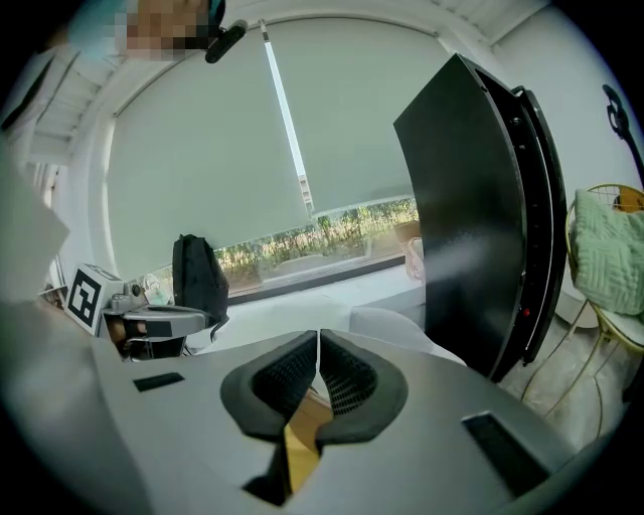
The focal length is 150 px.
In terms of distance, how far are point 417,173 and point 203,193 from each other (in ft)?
3.282

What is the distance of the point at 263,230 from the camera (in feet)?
2.434

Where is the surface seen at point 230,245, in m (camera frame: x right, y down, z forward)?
(-0.486, -0.046, 0.748)

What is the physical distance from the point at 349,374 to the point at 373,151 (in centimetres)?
87.3

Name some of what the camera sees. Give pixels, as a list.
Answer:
- tall black curved panel (493, 201)
- window (285, 249)

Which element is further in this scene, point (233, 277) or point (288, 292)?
point (233, 277)

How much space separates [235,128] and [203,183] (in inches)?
13.91

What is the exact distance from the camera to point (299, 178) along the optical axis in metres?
0.703

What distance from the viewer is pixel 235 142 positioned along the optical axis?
637 millimetres

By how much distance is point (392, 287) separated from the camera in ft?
2.072

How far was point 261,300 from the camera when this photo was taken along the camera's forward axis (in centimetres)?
84.0

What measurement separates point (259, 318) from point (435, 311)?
0.669 metres

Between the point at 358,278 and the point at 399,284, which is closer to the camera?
the point at 399,284

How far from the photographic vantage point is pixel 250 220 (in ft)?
2.383

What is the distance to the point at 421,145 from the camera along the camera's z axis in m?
0.351

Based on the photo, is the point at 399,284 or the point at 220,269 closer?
the point at 399,284

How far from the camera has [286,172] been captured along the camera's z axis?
692 mm

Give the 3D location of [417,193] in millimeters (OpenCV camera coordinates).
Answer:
(334, -211, 453)
